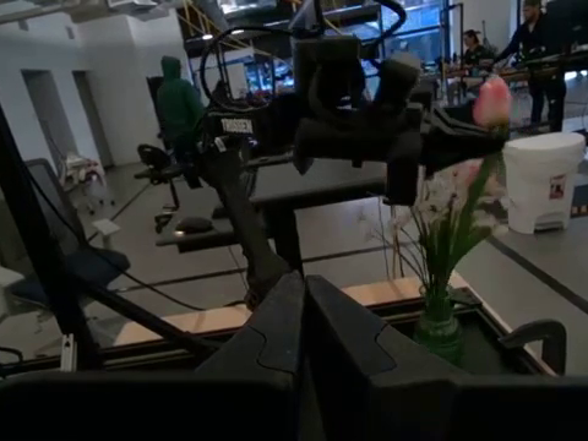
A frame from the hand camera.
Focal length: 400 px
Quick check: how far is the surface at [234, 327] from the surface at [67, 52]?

It comes to 19 feet.

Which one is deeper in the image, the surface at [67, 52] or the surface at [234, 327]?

The surface at [67, 52] is more distant.

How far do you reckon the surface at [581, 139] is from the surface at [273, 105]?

Just about 9 feet.

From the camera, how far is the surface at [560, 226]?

Estimated at 9 feet.

